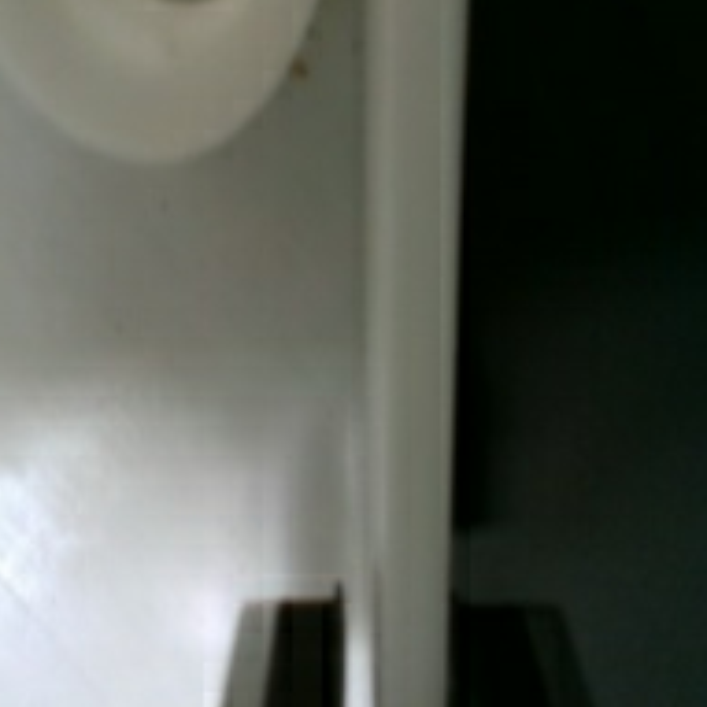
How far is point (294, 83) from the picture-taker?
0.09 metres

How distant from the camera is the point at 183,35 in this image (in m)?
0.08

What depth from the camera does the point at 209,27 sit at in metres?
0.08

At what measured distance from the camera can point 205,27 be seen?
7.8 centimetres
